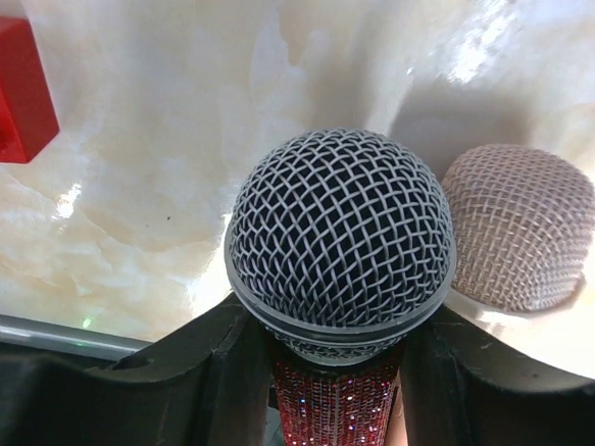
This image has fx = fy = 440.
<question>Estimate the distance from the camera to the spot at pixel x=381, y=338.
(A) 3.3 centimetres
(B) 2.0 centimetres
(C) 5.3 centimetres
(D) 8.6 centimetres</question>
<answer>D</answer>
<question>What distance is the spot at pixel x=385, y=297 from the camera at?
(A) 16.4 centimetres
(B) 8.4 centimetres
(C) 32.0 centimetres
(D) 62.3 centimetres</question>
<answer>B</answer>
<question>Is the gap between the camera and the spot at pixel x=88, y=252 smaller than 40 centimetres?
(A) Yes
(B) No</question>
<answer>A</answer>
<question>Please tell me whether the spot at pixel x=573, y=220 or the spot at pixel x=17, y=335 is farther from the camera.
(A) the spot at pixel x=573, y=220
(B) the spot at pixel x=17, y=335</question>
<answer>B</answer>
